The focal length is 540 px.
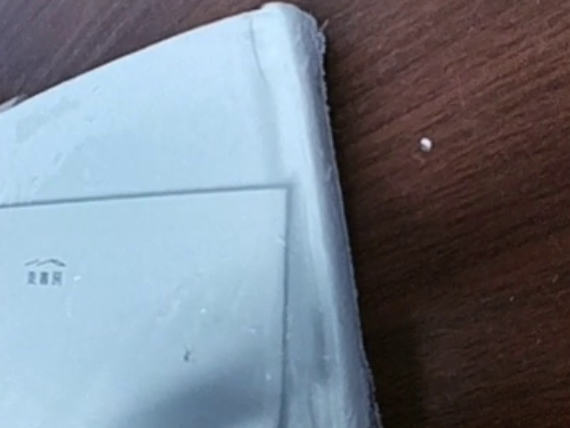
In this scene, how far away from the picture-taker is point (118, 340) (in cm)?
10.2

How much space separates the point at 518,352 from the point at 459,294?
15mm

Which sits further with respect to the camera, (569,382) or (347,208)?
(347,208)

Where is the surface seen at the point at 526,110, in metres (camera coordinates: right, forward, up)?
(0.044, 0.091, 0.019)

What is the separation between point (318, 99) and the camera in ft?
0.332

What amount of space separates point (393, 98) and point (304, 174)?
0.027m

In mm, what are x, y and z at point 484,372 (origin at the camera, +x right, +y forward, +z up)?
(37, 92, -28)

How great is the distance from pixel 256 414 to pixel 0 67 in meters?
0.196

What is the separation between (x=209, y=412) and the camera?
0.093 meters

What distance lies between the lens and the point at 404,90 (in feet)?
0.345

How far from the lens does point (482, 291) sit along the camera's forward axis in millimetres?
94

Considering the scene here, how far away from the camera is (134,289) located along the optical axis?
0.334 feet

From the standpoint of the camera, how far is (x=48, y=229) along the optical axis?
112 millimetres

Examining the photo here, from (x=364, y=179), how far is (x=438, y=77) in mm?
25

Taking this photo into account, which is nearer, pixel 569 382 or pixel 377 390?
pixel 569 382

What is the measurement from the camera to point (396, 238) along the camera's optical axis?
0.104 m

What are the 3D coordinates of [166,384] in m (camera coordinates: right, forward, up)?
(-0.022, 0.097, -0.032)

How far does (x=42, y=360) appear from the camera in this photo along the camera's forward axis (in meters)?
0.109
